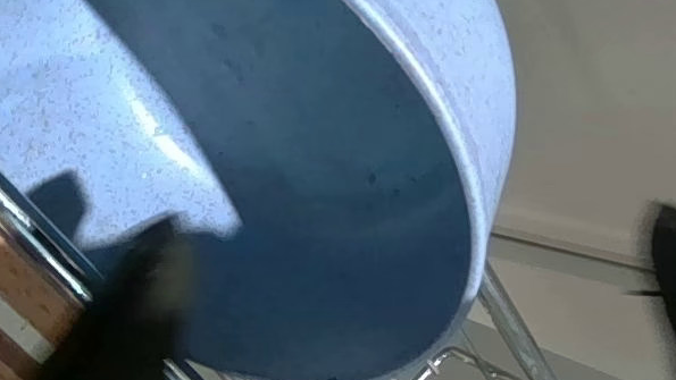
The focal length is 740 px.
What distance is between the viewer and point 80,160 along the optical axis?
18.0 cm

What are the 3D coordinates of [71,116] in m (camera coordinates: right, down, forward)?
(-0.063, -0.017, 0.178)

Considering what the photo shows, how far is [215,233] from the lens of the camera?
19.7cm

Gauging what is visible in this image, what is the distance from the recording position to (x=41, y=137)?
0.173 meters

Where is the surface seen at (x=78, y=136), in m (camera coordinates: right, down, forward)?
(-0.062, -0.012, 0.180)

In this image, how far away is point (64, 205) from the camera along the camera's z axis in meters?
0.176

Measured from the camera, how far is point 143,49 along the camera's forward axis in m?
0.182

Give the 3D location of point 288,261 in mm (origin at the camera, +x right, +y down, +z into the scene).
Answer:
(-13, 19, 189)

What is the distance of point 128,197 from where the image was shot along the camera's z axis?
0.614ft

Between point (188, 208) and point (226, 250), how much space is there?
1.5 centimetres

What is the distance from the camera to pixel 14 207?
0.140 meters

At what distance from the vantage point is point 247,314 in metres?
0.185

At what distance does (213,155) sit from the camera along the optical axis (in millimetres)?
195
